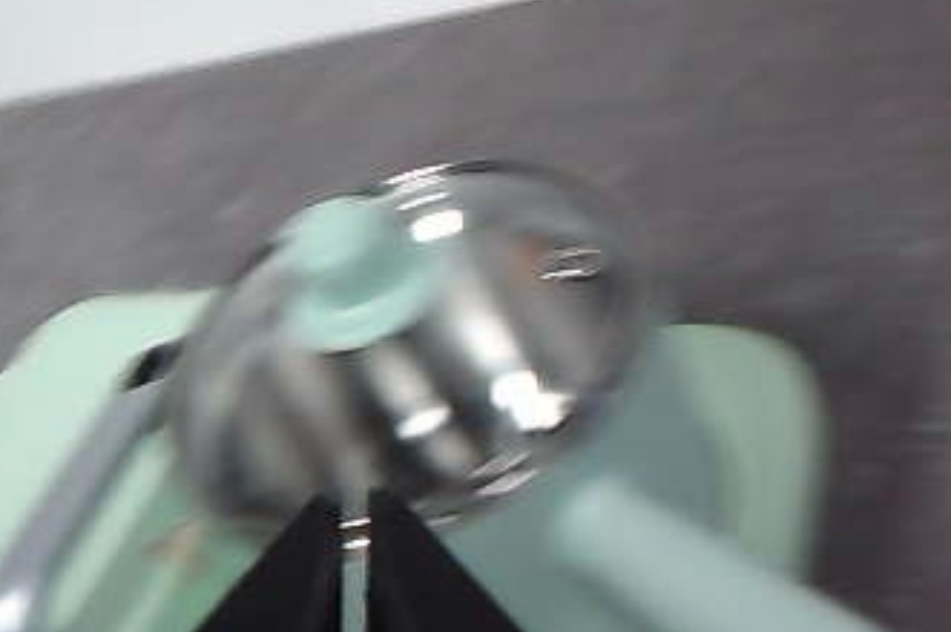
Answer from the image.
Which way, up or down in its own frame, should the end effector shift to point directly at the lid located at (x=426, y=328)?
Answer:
It's down.
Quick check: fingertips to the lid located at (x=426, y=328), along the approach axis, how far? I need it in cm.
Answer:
Something like 23.6 cm.
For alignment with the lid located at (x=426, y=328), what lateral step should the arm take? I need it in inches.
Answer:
About 0.9 in to the right, I think.
